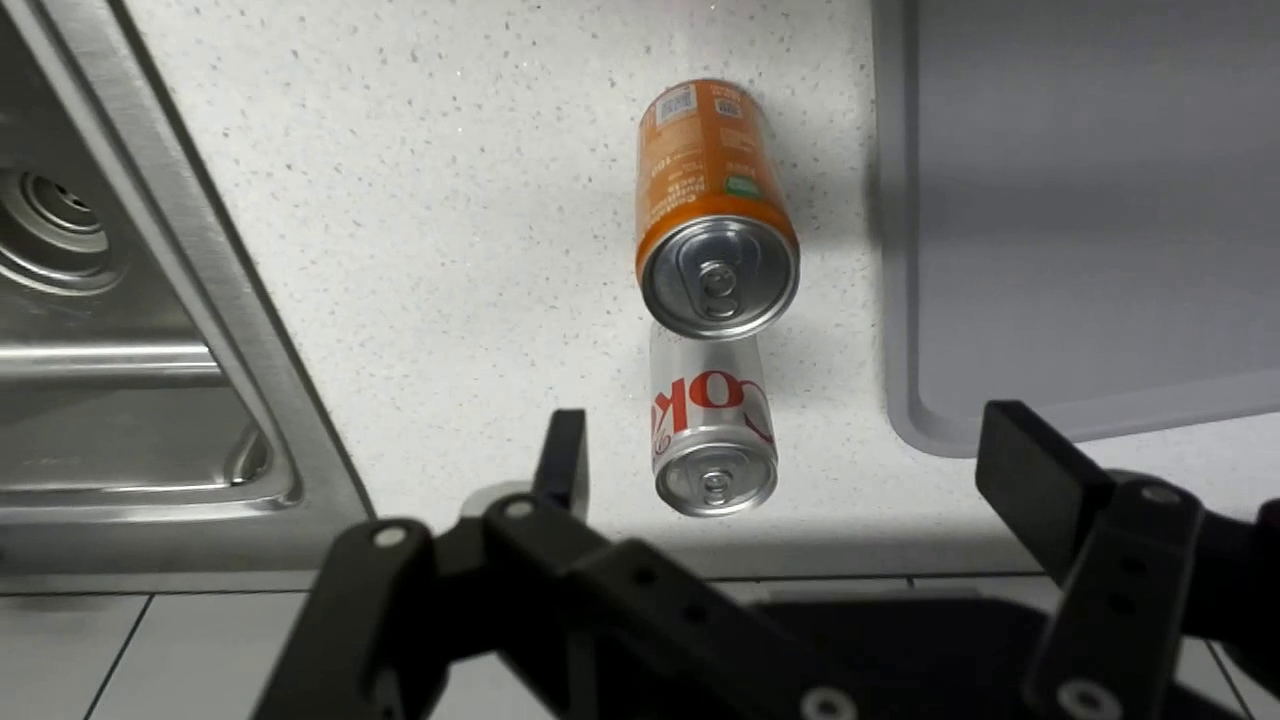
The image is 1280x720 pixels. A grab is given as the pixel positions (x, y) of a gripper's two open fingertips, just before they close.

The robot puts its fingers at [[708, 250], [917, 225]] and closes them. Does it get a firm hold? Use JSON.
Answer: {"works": false, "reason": "finger_hits_object"}

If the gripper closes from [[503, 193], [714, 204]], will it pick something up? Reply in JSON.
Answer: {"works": false, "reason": "finger_hits_object"}

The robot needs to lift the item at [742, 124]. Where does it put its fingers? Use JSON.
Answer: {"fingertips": [[611, 243], [819, 215]]}

